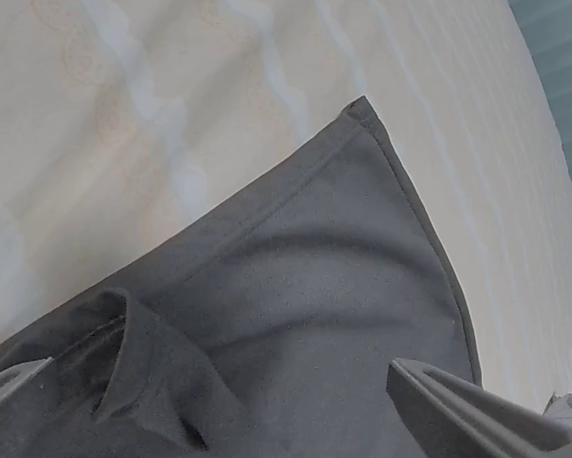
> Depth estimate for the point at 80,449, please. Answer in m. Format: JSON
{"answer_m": 0.10}
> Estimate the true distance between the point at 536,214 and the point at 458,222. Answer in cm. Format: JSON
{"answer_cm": 37}
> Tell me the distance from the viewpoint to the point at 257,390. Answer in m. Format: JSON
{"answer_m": 0.15}
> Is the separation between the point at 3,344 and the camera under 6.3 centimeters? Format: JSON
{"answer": false}
